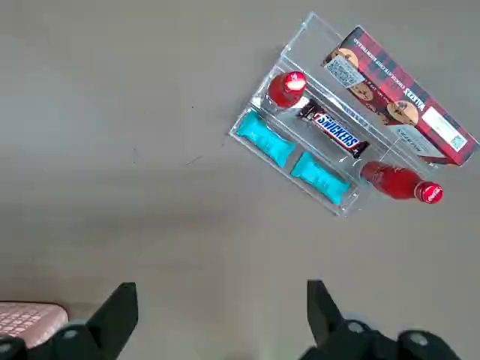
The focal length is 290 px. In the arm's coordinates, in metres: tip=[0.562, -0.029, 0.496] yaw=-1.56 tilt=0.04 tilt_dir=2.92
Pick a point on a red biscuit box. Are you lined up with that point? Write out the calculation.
Red biscuit box: at (400, 94)
Where the gripper would land: (239, 172)
Gap right in the picture ≈ 0.220 m
Gap up in the picture ≈ 0.133 m
Picture right, in the arm's axes = (cos(yaw), sin(yaw)) = (cos(-1.56), sin(-1.56)) = (0.011, -1.000)
Picture up, in the arm's axes = (-sin(yaw), cos(yaw)) = (1.000, 0.011)
Move = gap right × picture right + gap up × picture up = 0.220 × (0.011, -1.000) + 0.133 × (1.000, 0.011) = (0.135, -0.219) m
Goal = tip + move = (0.562, -0.029) + (0.135, -0.219) = (0.697, -0.248) m
Distance to move = √(0.135² + (-0.219)²) = 0.257 m
Lined up (within 0.02 m)? 0.257 ≥ 0.02, so no
